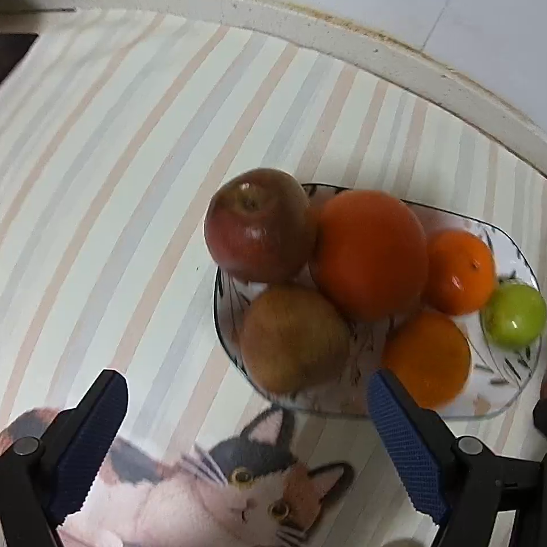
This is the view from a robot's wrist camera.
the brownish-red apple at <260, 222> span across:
0.060 meters
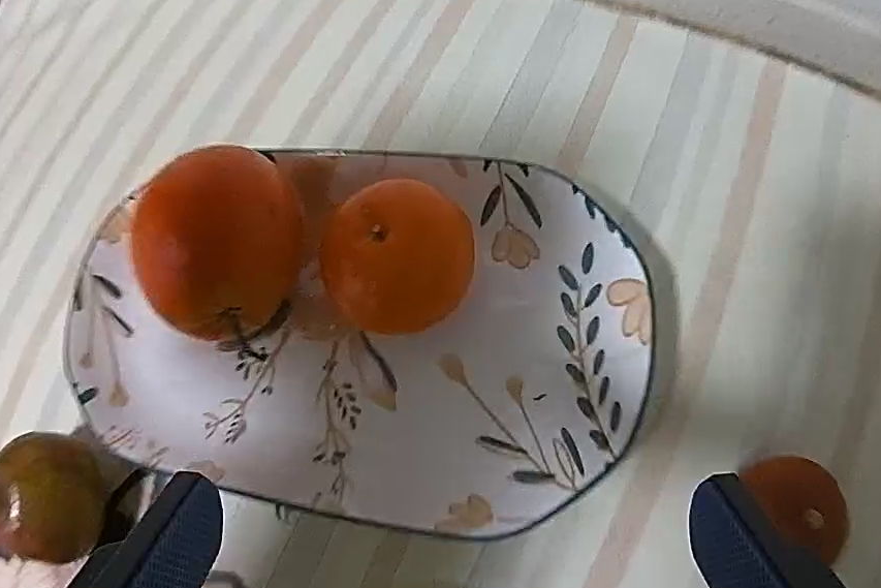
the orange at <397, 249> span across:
0.059 meters
